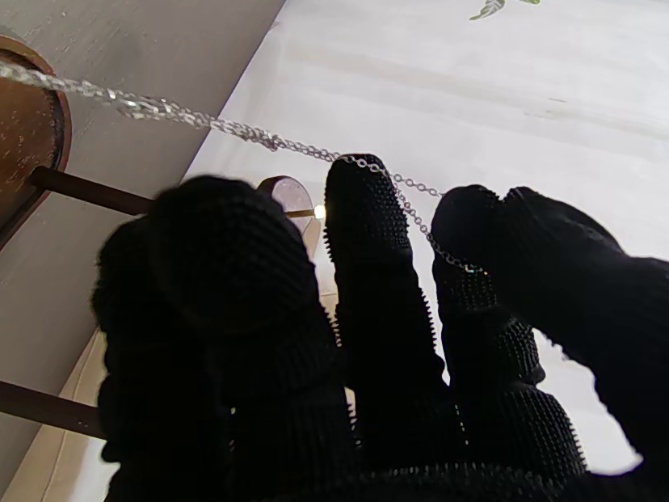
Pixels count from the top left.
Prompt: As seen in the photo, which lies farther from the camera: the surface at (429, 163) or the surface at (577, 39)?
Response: The surface at (577, 39).

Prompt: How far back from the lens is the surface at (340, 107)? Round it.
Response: 0.62 metres.

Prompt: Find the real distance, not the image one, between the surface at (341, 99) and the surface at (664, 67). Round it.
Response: 0.54 metres.

